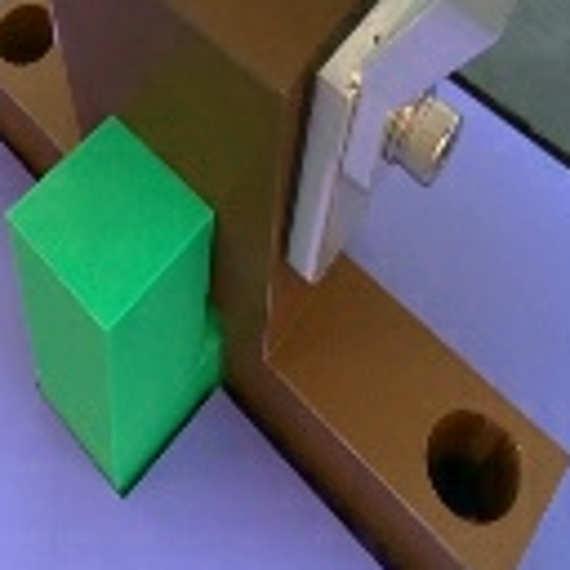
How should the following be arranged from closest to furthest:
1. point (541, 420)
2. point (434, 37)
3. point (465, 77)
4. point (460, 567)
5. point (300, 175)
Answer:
point (434, 37), point (300, 175), point (460, 567), point (541, 420), point (465, 77)

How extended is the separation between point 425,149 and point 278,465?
8.5 centimetres

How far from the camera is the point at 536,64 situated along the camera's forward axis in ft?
1.088

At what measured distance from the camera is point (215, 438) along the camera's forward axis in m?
0.178

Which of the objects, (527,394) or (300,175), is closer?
(300,175)

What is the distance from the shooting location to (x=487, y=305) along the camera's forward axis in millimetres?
215

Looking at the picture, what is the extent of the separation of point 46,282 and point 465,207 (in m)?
0.145

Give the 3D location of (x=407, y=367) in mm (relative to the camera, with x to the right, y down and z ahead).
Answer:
(27, 14, 169)

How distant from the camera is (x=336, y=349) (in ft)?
0.552

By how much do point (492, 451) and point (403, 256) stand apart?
0.061 m

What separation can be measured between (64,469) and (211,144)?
78 mm

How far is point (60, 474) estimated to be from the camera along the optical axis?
0.539 ft

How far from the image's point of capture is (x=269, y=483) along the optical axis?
6.90 inches

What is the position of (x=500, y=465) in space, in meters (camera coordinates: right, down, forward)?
(0.048, 0.031, 0.169)

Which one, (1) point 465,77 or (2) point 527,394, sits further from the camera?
(1) point 465,77

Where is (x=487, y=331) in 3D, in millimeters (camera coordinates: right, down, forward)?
(56, 10, 211)

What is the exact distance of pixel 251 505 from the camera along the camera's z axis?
0.172 meters

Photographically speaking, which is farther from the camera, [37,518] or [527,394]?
[527,394]

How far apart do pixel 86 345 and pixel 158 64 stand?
0.044 m

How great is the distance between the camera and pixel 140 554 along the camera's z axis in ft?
0.525

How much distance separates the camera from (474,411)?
0.544 ft

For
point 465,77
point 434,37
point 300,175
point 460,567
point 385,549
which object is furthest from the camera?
point 465,77
